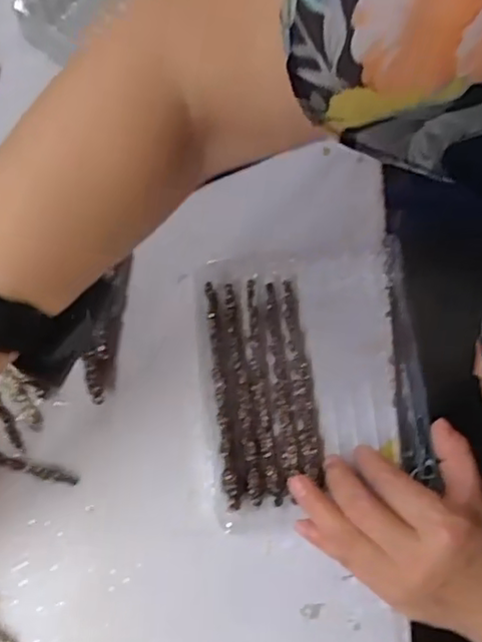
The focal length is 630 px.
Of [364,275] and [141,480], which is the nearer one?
[141,480]

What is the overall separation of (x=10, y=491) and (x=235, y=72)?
29.5 cm

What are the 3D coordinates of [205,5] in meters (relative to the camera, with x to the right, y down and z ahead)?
(-0.013, -0.112, 0.265)

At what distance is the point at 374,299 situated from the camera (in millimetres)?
455

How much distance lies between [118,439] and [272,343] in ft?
0.41

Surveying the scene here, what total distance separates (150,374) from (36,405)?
82 mm

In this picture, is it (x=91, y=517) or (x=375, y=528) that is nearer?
(x=375, y=528)

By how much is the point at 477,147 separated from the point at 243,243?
16.5cm

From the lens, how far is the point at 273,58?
0.27m

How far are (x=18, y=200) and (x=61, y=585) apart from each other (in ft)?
0.80

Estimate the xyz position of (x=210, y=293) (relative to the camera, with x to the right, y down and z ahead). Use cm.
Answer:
(-2.1, -1.4, 44.4)

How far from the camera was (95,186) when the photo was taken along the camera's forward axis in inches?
11.51

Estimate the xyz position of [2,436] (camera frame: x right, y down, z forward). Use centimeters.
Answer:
(-16.5, 8.1, 42.6)

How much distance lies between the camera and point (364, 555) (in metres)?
0.35

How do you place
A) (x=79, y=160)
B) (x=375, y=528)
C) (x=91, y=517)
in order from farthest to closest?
(x=91, y=517), (x=375, y=528), (x=79, y=160)

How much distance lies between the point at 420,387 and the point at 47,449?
254mm

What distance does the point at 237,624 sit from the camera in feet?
1.22

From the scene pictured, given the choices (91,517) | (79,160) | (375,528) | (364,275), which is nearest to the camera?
(79,160)

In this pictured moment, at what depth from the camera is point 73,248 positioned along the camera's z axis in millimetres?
305

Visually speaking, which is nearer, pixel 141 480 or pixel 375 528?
pixel 375 528

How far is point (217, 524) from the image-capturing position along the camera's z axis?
39.6cm

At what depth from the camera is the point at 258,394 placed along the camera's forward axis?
42.2 cm

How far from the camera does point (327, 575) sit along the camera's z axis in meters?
0.38
